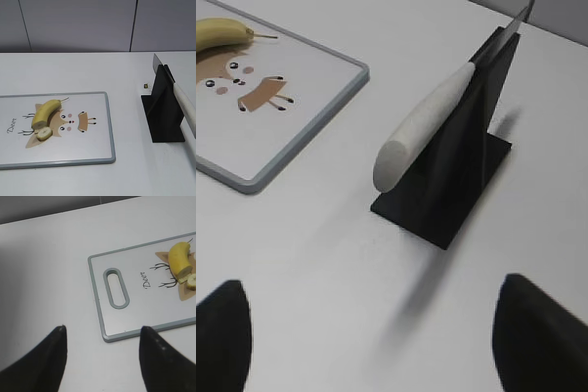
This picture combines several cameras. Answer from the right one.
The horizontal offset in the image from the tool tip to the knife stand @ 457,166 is 0.079 m right.
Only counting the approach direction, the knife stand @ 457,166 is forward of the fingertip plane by 0.310 m.
